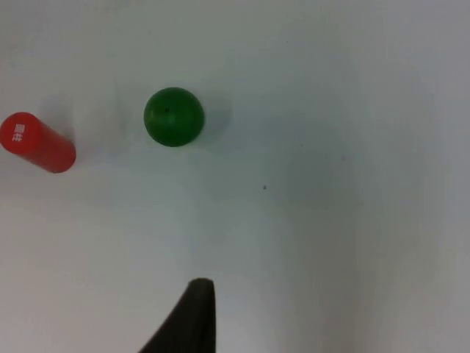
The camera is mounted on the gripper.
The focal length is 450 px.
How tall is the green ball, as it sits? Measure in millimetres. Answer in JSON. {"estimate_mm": 39}
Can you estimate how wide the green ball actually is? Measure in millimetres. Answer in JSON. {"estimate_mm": 42}
